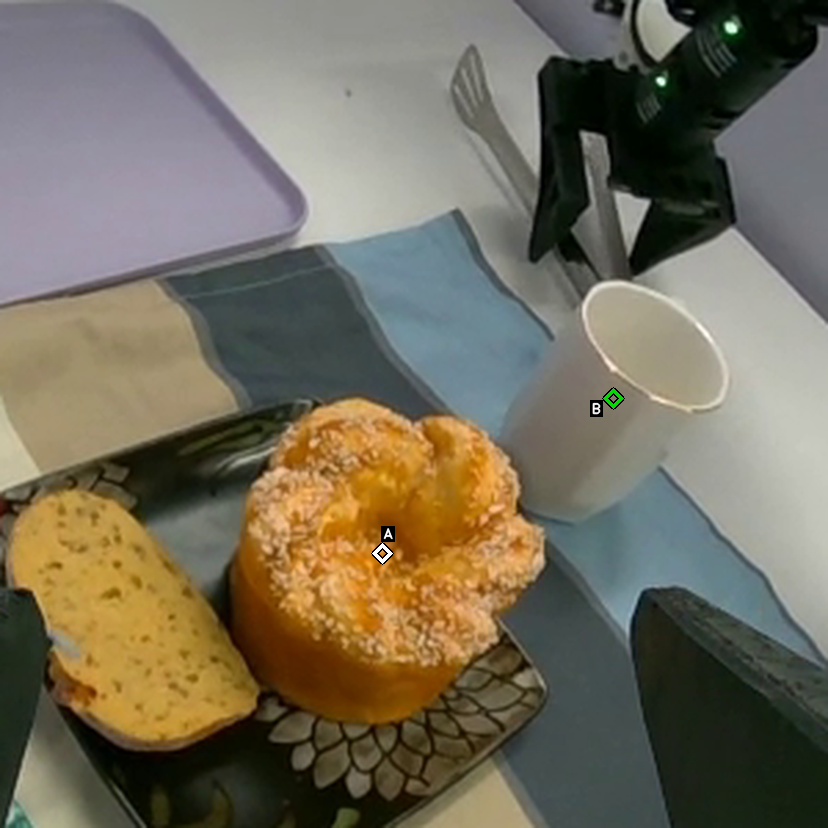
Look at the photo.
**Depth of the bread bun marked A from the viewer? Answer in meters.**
Around 0.433 meters.

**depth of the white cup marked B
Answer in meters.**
Around 0.497 meters.

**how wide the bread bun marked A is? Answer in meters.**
Around 0.109 meters.

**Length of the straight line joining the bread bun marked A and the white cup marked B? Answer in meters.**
Around 0.142 meters.

